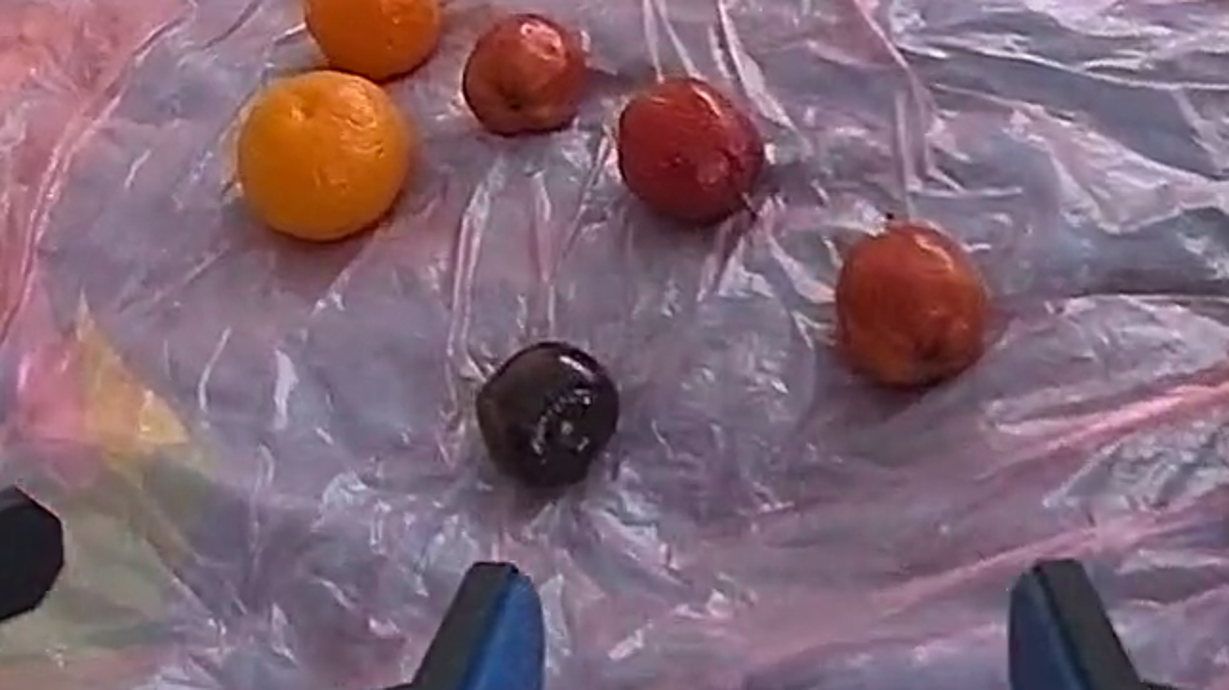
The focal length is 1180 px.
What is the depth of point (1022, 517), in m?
0.22
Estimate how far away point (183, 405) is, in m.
0.25
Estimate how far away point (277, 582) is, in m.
0.22
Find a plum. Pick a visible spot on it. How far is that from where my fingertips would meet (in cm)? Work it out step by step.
Where the fingertips would meet: pixel (782, 606), depth ~ 12.9 cm
Plum: pixel (543, 412), depth ~ 23.5 cm
Ahead = object depth - fingertip depth = 23.5 - 12.9 = 10.6 cm
Right of the fingertips ~ -4.8 cm
Down from the fingertips ~ -1.0 cm
Distance = sqrt(ahead**2 + right**2 + down**2) = sqrt(10.6**2 + (-4.8)**2 + (-1.0)**2) = 11.7 cm
